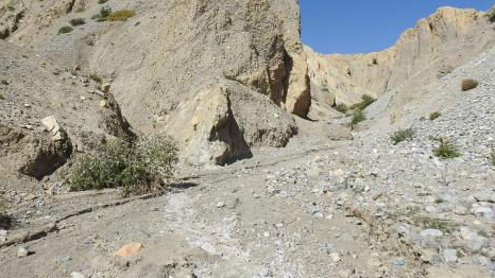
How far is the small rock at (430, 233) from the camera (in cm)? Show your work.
Endpoints: (420, 233), (443, 233)
Actual span ~ 33.0 cm
Span in the image = 443 - 420 = 23 px
Focal length ~ 410 px
Depth = focal length * actual span / span in the image = 410 * 33.0 / 23 = 588.3 cm
